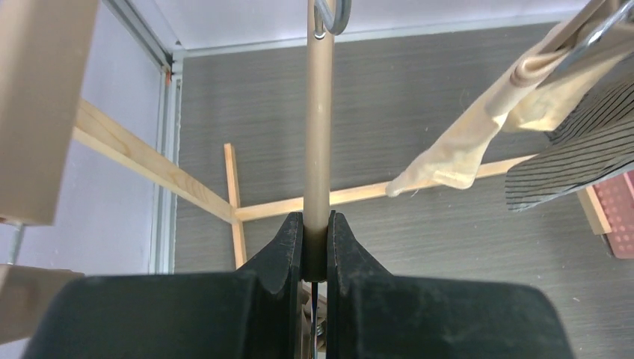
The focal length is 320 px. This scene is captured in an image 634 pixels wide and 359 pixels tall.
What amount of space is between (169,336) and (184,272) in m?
0.573

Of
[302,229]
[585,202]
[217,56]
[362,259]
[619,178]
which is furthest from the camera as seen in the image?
[217,56]

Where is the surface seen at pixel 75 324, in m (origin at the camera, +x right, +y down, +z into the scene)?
(-0.024, 0.014, 0.032)

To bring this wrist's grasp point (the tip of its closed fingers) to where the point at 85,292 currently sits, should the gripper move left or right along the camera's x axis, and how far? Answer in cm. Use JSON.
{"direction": "left", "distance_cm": 2.2}

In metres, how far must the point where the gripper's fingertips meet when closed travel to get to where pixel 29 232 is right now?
0.389

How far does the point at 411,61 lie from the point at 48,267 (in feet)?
2.185

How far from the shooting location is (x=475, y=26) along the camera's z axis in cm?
65.9

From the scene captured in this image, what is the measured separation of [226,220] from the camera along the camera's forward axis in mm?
504

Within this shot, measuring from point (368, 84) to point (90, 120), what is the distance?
51.4cm

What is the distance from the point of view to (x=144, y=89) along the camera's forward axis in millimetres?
624

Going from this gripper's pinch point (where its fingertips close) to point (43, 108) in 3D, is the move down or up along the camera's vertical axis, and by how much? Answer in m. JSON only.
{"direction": "up", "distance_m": 0.046}

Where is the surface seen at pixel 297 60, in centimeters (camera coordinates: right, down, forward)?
(-4.0, -24.7, 65.6)

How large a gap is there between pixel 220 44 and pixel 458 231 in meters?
0.593

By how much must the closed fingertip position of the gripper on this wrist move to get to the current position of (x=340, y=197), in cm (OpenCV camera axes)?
(4.2, 0.9, 39.3)

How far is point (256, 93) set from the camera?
637 millimetres

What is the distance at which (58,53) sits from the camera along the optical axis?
0.124m

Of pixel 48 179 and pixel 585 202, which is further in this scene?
pixel 585 202

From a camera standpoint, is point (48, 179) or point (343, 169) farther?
point (343, 169)

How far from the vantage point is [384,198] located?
567 mm

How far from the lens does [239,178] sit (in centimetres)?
58.9

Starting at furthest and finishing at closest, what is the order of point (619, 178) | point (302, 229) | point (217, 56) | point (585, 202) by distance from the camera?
point (217, 56)
point (585, 202)
point (619, 178)
point (302, 229)

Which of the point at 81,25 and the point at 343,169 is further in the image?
the point at 343,169

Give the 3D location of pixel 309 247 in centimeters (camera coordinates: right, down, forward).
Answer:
(-0.2, 2.0, 9.9)

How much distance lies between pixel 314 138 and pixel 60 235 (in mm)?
430

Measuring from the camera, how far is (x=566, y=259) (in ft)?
1.723

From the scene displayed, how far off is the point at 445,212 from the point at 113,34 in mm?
644

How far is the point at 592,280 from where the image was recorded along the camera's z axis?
514mm
